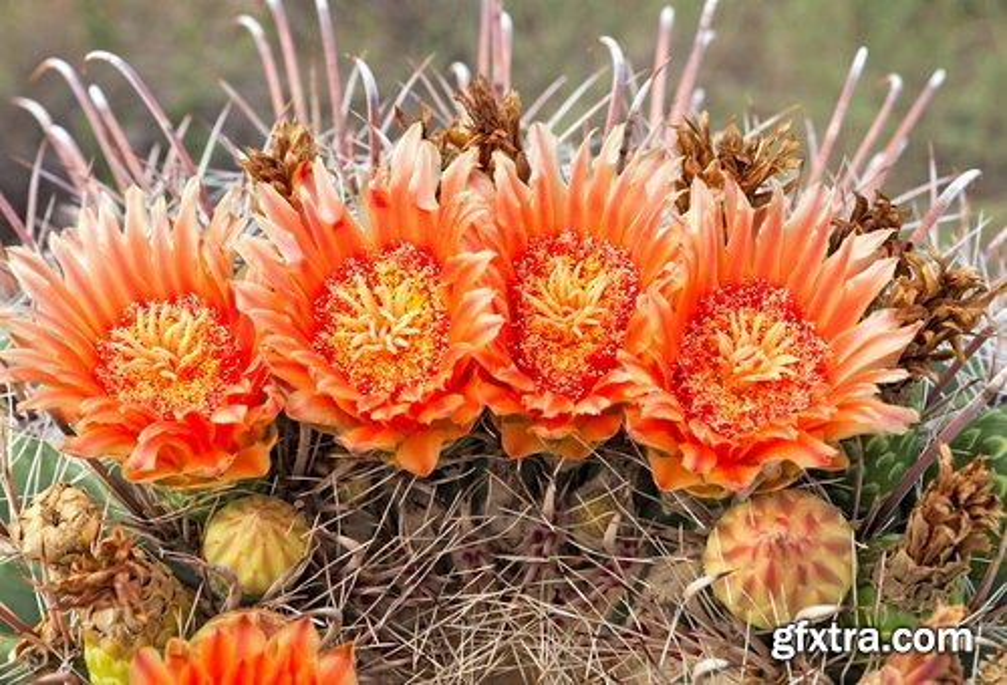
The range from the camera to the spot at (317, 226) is 0.402 metres.
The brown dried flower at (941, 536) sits 0.382 metres from the camera.
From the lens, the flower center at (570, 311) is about 0.397 metres away.
